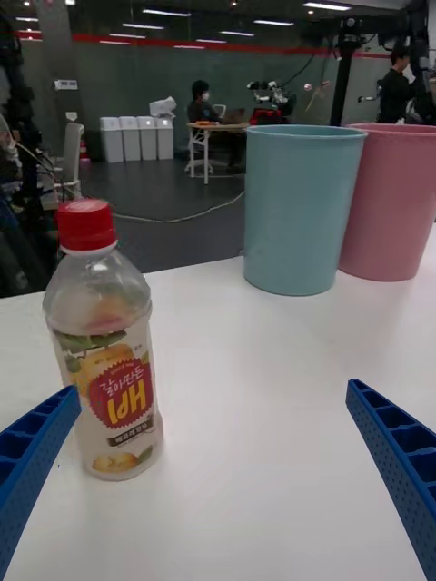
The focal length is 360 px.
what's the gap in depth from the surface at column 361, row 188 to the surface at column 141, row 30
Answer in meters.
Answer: ~5.460 metres
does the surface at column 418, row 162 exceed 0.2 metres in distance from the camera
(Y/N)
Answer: Y
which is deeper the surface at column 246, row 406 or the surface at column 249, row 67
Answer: The surface at column 249, row 67
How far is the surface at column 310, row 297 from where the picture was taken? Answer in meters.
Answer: ~0.531 metres
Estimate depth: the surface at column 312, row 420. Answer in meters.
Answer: ~0.326 metres
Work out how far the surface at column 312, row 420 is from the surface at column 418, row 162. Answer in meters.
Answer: ~0.381 metres
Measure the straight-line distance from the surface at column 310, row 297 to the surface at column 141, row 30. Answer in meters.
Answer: ~7.190 metres
